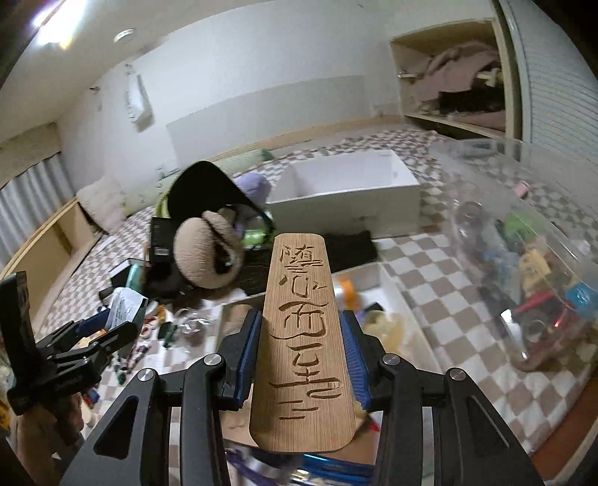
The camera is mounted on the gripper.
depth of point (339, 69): 0.96m
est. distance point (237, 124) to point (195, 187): 0.87m
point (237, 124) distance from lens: 1.07m
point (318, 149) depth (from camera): 1.04m
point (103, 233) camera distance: 0.98m
